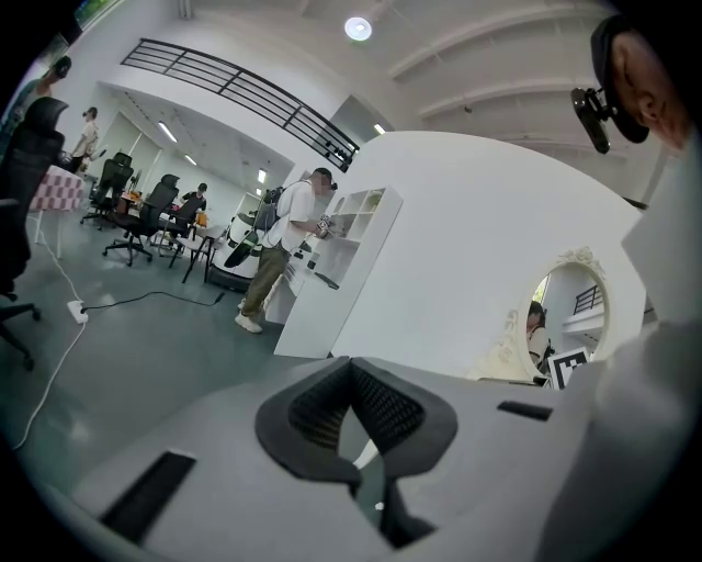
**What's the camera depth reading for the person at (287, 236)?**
About 4.3ft

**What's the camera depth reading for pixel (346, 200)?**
About 6.8ft

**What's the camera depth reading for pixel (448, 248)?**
About 3.6ft

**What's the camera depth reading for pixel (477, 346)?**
About 2.5ft

